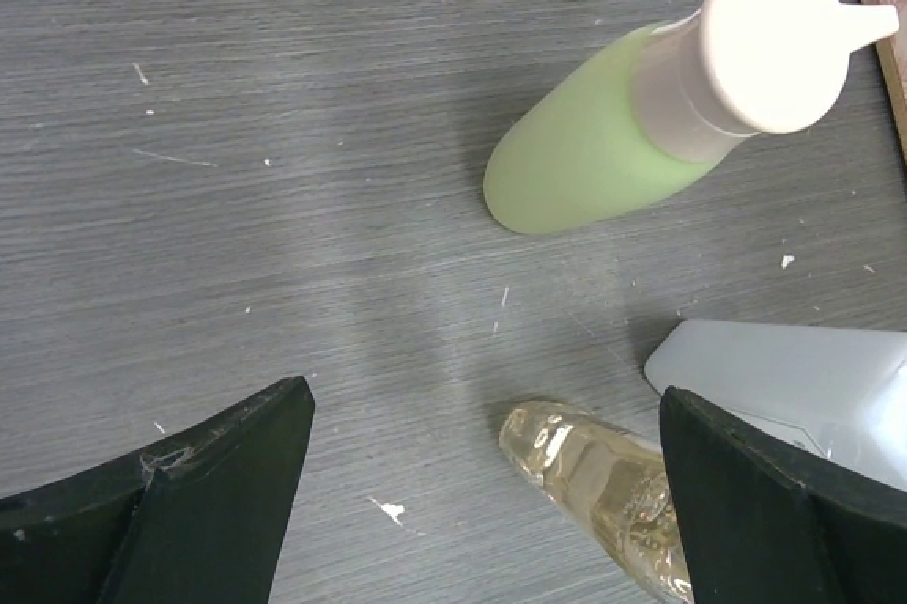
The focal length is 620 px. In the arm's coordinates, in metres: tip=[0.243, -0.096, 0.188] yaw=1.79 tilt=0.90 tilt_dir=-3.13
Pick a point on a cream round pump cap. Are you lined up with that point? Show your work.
Cream round pump cap: pixel (778, 36)
Spot straight below the gripper: (399, 351)
Offset right in the picture ≈ 0.080 m
Offset up in the picture ≈ 0.095 m
Picture right, in the arm's axes = (cos(yaw), sin(yaw)) = (cos(1.79), sin(1.79)) = (-0.217, 0.976)
Picture up, in the arm's axes = (-sin(yaw), cos(yaw)) = (-0.976, -0.217)
Move = offset right × picture right + offset up × picture up = 0.080 × (-0.217, 0.976) + 0.095 × (-0.976, -0.217) = (-0.110, 0.057) m
New position = tip + move = (0.243, -0.096) + (-0.110, 0.057) = (0.133, -0.039) m
Distance to move = √((-0.110)² + 0.057²) = 0.124 m
Lined up (within 0.02 m)? 0.124 ≥ 0.02, so no
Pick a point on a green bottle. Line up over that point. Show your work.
Green bottle: pixel (666, 99)
Spot straight below the gripper: (399, 351)
Offset right in the picture ≈ 0.060 m
Offset up in the picture ≈ 0.084 m
Picture right, in the arm's axes = (cos(yaw), sin(yaw)) = (cos(1.79), sin(1.79)) = (-0.217, 0.976)
Picture up, in the arm's axes = (-sin(yaw), cos(yaw)) = (-0.976, -0.217)
Move = offset right × picture right + offset up × picture up = 0.060 × (-0.217, 0.976) + 0.084 × (-0.976, -0.217) = (-0.095, 0.040) m
New position = tip + move = (0.243, -0.096) + (-0.095, 0.040) = (0.148, -0.056) m
Distance to move = √((-0.095)² + 0.040²) = 0.103 m
Lined up before the move (within 0.02 m)? 0.103 ≥ 0.02, so no
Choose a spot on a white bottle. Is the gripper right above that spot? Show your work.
White bottle: pixel (890, 406)
Spot straight below the gripper: (399, 351)
Offset right in the picture ≈ 0.147 m
Offset up in the picture ≈ -0.010 m
Picture right, in the arm's axes = (cos(yaw), sin(yaw)) = (cos(1.79), sin(1.79)) = (-0.217, 0.976)
Picture up, in the arm's axes = (-sin(yaw), cos(yaw)) = (-0.976, -0.217)
Move = offset right × picture right + offset up × picture up = 0.147 × (-0.217, 0.976) + (-0.010) × (-0.976, -0.217) = (-0.022, 0.146) m
New position = tip + move = (0.243, -0.096) + (-0.022, 0.146) = (0.221, 0.050) m
Distance to move = √((-0.022)² + 0.146²) = 0.148 m
Lined up (within 0.02 m)? 0.148 ≥ 0.02, so no
